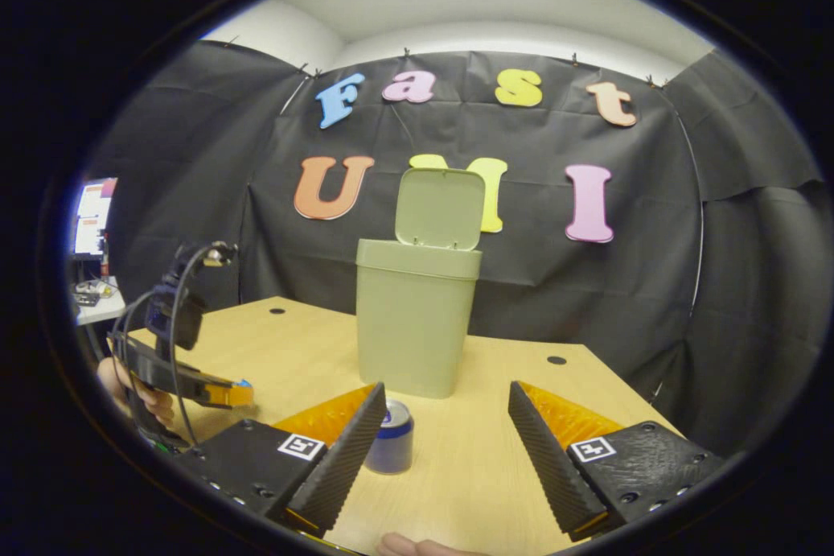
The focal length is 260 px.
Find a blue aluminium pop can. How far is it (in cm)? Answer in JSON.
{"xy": [387, 460], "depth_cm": 19.3}
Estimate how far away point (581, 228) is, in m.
0.74
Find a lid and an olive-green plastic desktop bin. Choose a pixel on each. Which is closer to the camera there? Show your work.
Lid: at (440, 200), depth ≈ 54.2 cm
Olive-green plastic desktop bin: at (419, 267), depth ≈ 36.9 cm
Comparison: 36.9 < 54.2
Closer to the camera: olive-green plastic desktop bin
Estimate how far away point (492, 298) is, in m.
0.82
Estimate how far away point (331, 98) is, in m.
0.79
